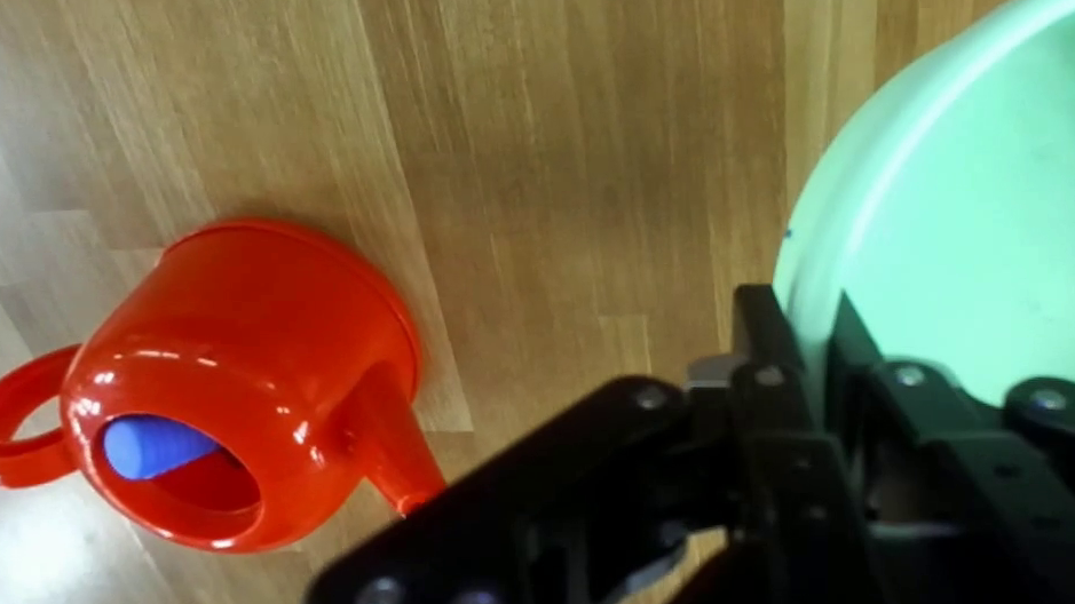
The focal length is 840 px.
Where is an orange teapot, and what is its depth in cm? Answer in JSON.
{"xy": [235, 392], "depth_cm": 26.6}
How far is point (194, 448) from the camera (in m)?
0.286
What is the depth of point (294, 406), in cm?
27.4
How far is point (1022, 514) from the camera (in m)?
0.089
